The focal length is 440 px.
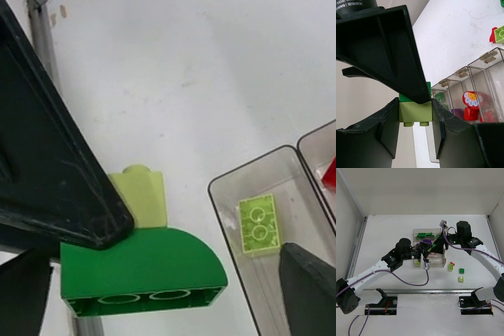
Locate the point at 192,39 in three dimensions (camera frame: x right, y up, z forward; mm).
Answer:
(29, 149, 520)

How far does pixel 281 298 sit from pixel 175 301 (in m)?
0.251

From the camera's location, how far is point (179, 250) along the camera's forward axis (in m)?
0.126

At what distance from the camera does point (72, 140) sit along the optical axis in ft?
0.431

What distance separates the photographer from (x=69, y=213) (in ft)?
0.405

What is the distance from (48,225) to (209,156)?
335 millimetres

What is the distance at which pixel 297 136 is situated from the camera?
1.348ft

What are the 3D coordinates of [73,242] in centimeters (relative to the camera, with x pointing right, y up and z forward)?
(-2.7, -2.1, 12.5)

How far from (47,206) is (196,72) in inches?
15.63

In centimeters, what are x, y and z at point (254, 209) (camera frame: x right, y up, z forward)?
(7.5, -3.6, 37.7)

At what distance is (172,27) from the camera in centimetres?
54.3

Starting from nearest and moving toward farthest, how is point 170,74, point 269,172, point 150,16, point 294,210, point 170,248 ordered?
point 170,248 → point 294,210 → point 269,172 → point 170,74 → point 150,16

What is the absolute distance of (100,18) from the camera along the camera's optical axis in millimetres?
614

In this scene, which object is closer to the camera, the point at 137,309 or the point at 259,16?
the point at 137,309

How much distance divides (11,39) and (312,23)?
38.5 cm

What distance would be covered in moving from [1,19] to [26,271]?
0.250 feet

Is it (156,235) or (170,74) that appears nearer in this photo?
(156,235)

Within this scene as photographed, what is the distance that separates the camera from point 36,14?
68.3 centimetres

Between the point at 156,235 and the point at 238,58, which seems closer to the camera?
the point at 156,235

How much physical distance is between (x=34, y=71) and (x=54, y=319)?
377 millimetres

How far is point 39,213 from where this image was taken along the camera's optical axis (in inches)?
4.84

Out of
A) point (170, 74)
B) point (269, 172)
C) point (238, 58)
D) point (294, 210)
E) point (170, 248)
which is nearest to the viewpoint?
point (170, 248)

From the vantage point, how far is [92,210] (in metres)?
0.124
